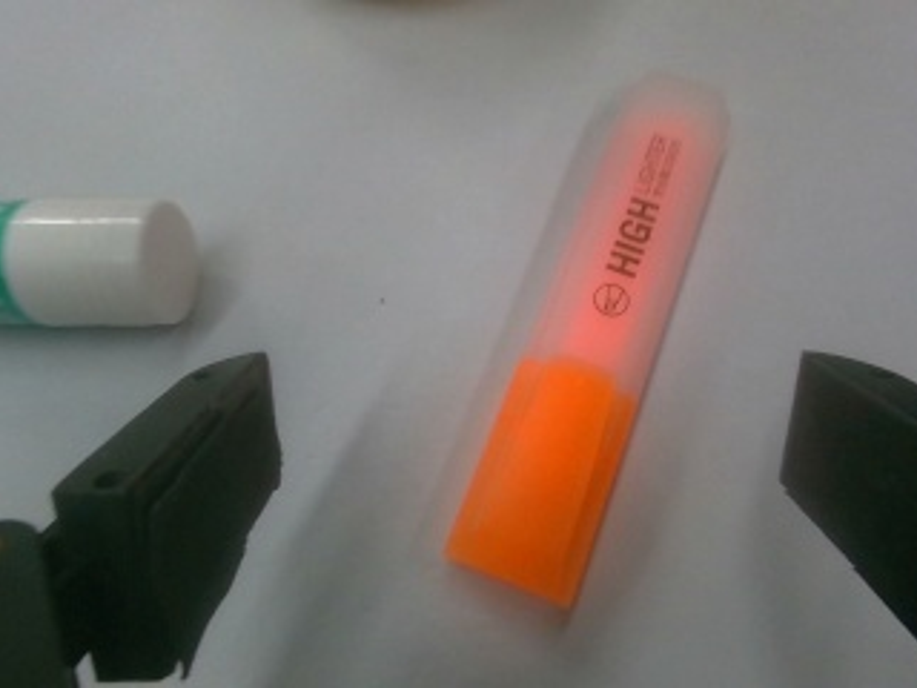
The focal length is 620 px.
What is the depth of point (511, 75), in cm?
16.0
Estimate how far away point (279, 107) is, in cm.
15.6
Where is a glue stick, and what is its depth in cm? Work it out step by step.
Pixel: (55, 265)
Edge pixels: (28, 202), (28, 322)
Span in the image = 322 − 202 = 120 px
True span ≈ 2.3 cm
Distance from the camera = focal length × true span ÷ span in the image = 620 × 2.3 ÷ 120 = 11.9 cm
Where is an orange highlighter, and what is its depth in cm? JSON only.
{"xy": [528, 523], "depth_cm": 10.4}
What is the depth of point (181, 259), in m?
0.128
